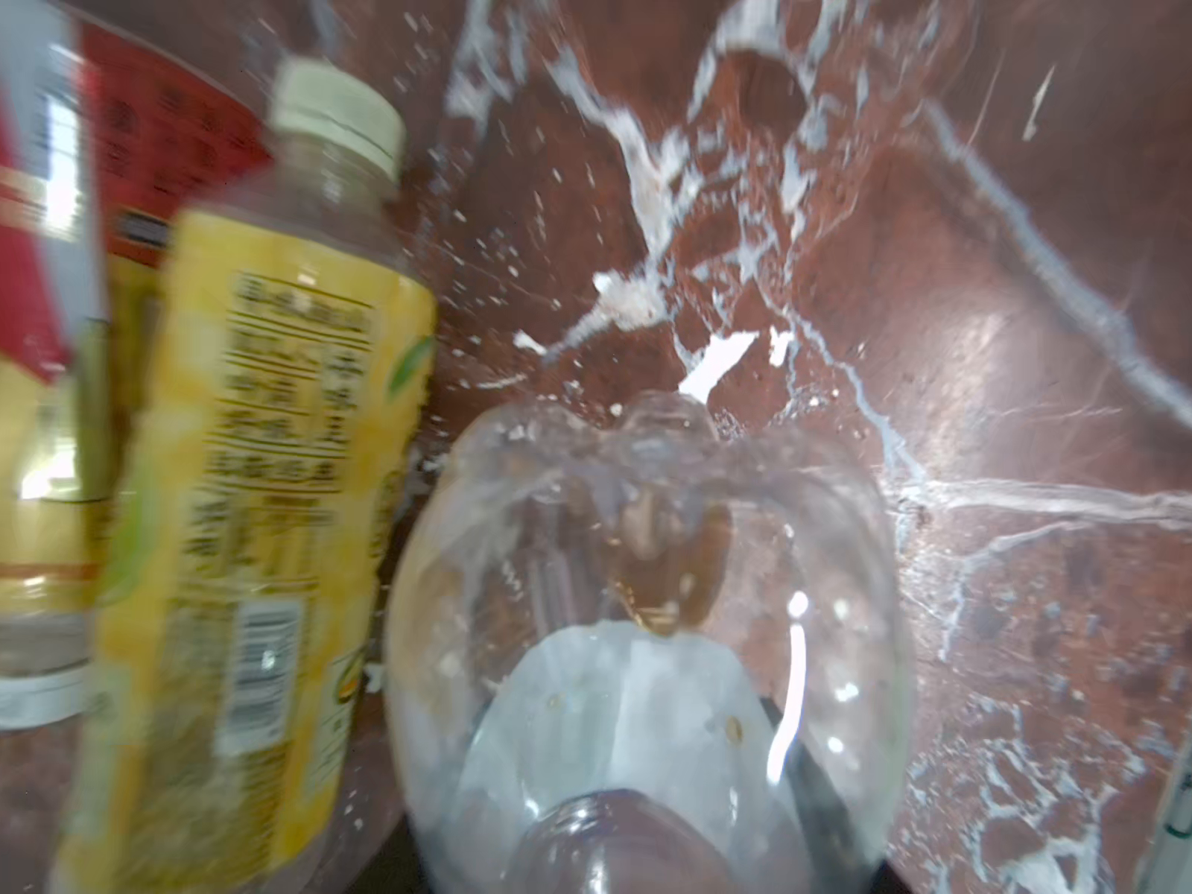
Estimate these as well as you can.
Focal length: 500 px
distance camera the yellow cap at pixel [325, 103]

13 centimeters.

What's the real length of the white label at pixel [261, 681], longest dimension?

4 centimeters.

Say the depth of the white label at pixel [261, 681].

12 centimeters.

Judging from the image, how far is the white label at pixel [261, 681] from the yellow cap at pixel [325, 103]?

13 centimeters.

